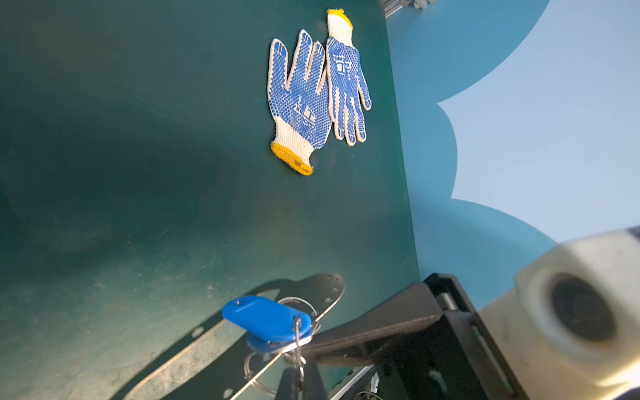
Between the point at (40,224) and the point at (271,182), the nearer to the camera turns out to be the point at (40,224).
Along the camera's viewing axis, the point at (133,122) is 9.6 inches out.
The Euclidean distance from the point at (40,9) to the point at (241,47) measures 7.5 inches.
Looking through the camera, the point at (241,47) is about 13.8 inches away.
Seen from the camera, the point at (40,9) lies at a depth of 8.1 inches.
The distance of the point at (40,205) from the point at (81,314) is about 3.3 inches.
